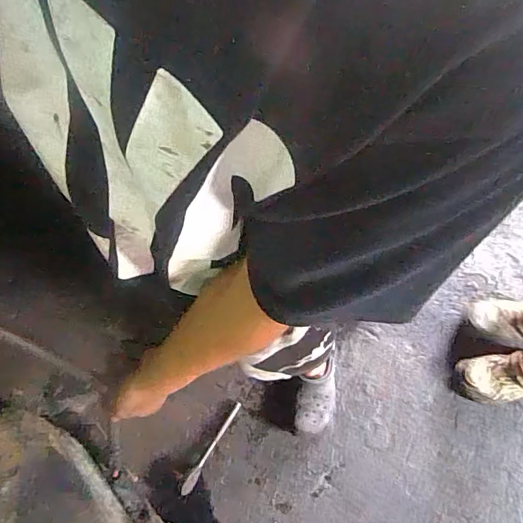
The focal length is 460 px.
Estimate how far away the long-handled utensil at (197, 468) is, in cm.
115.6
